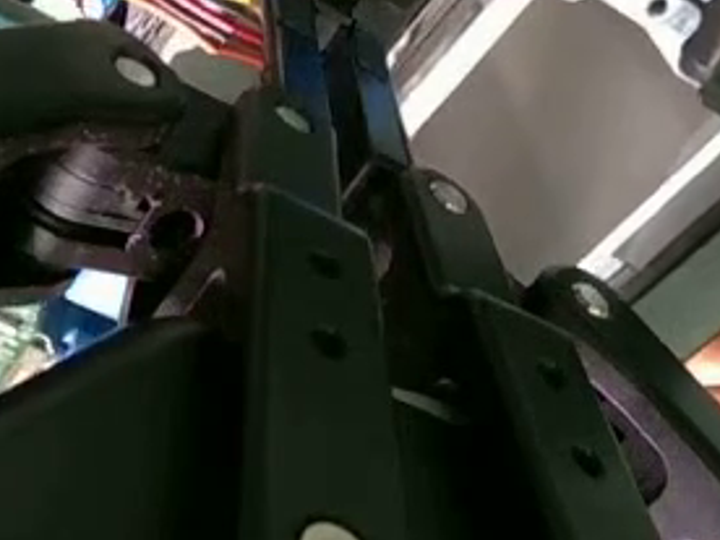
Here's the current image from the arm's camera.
The scene depth at point (491,199) is 25.6 cm.
Point (450,123) and point (131,63) are 19.3 cm apart.
The Euclidean distance from point (369,489) to point (134,515) measures 1.6 cm.
Between point (369,489) and point (450,123), the object deeper in the scene is point (450,123).
From where the picture was taken, point (131,63) is about 11.0 cm away.
